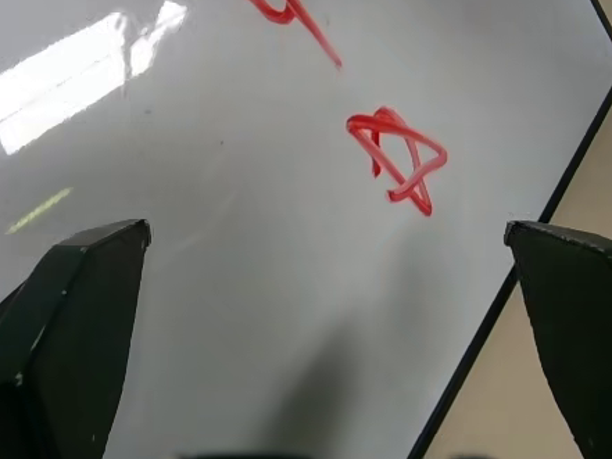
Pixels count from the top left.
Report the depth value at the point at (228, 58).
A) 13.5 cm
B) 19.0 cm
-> A
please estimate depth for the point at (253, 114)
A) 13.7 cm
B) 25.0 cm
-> A
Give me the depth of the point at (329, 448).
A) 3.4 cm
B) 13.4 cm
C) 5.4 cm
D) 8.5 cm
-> B
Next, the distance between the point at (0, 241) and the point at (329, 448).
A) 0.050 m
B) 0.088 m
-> B
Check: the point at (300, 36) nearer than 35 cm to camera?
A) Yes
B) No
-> A
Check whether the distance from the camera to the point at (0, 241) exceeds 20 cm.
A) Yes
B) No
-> B
